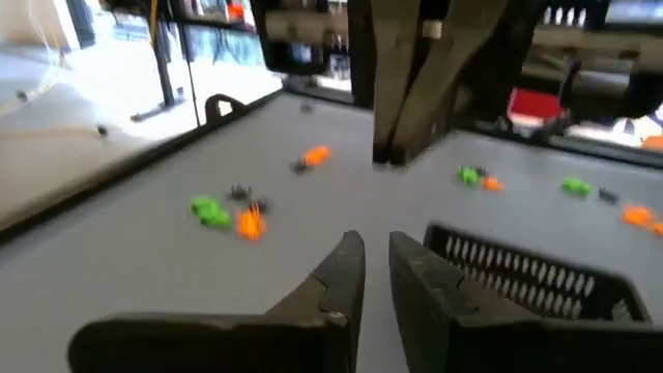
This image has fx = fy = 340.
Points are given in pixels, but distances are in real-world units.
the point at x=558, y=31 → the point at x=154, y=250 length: 13.4 inches
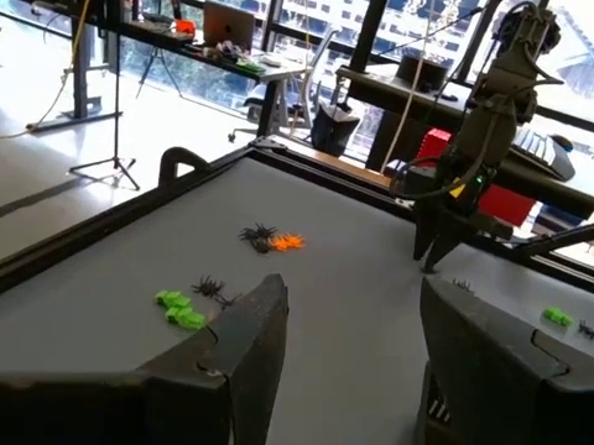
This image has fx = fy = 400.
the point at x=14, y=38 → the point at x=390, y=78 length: 148.4 inches
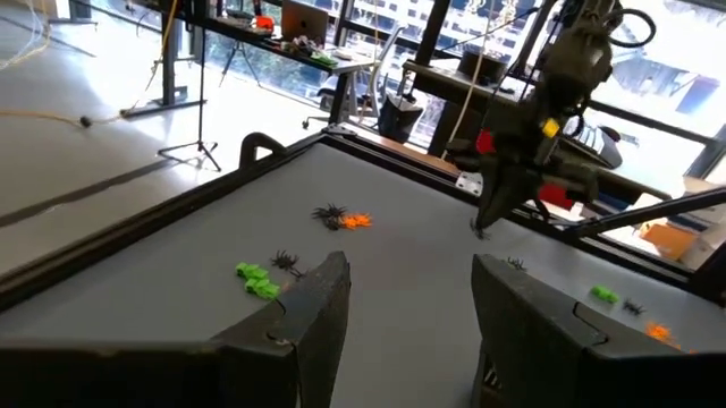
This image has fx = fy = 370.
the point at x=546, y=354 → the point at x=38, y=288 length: 15.4 inches
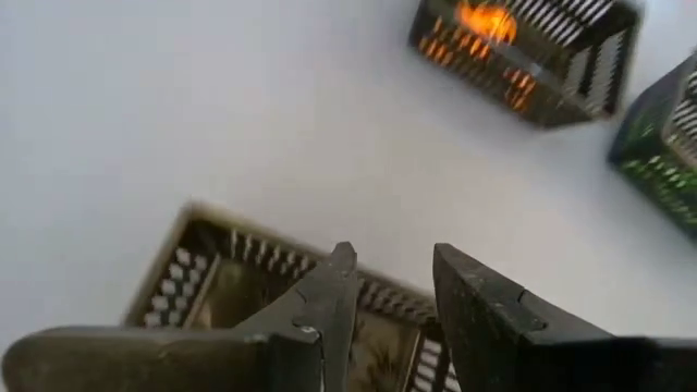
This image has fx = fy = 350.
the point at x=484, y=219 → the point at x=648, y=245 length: 6.3 inches
